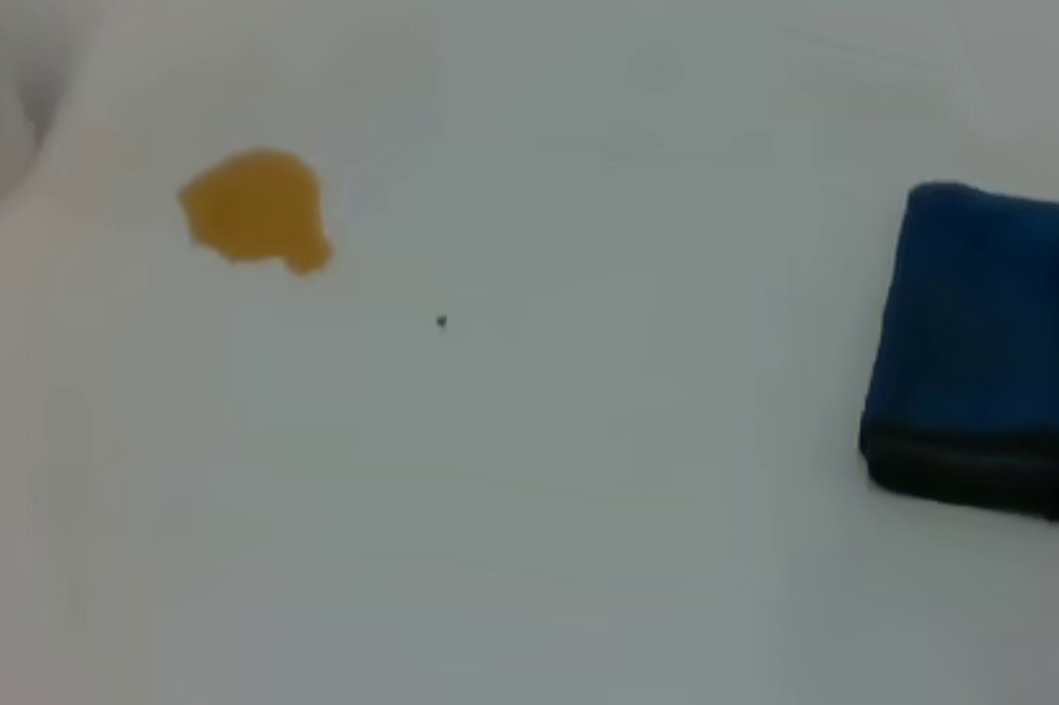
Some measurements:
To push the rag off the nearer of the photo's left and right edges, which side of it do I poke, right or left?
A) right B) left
B
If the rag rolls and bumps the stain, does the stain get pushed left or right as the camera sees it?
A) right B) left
B
